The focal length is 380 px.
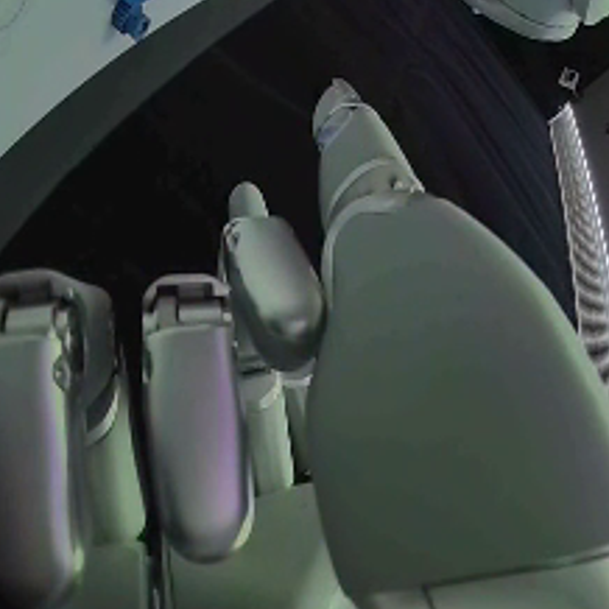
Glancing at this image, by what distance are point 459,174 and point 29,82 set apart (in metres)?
1.412

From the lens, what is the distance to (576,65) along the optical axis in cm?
208.2

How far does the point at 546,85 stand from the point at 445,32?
1145 millimetres

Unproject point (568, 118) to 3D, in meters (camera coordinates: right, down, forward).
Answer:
(1.941, -1.081, 2.191)

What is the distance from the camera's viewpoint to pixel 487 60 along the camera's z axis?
1.972m

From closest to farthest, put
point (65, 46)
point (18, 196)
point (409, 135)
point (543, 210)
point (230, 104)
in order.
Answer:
point (65, 46) < point (18, 196) < point (230, 104) < point (409, 135) < point (543, 210)

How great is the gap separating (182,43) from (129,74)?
0.297 feet

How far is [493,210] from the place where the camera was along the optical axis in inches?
55.17

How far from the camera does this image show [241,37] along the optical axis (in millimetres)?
814

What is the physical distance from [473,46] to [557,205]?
0.957 m

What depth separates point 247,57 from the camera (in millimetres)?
817

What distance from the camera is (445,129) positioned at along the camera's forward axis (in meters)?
1.354

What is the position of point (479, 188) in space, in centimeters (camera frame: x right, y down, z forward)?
(70.8, -37.3, 138.9)

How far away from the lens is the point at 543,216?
68.38 inches

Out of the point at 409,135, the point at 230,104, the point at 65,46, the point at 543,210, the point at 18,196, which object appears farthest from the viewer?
the point at 543,210

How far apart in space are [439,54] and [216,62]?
4.177 feet

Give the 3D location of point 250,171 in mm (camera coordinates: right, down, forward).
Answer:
(-114, -215, 748)

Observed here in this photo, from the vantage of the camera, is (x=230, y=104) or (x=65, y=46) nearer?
(x=65, y=46)

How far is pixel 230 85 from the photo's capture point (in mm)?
765

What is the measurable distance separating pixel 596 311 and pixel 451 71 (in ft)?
4.042

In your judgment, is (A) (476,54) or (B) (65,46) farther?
(A) (476,54)

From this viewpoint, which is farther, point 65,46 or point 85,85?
point 85,85

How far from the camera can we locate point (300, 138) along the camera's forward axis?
85.5 centimetres
